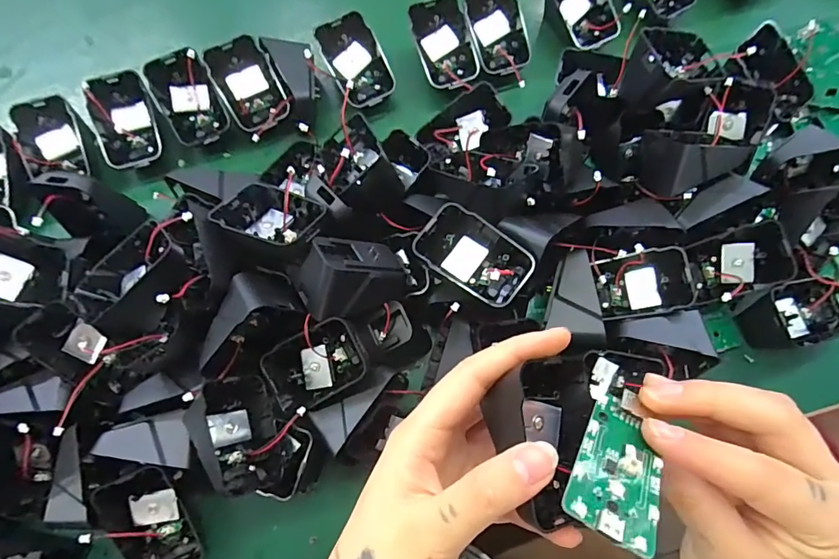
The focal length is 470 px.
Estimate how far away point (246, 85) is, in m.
0.37
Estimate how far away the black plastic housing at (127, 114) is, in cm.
36.9
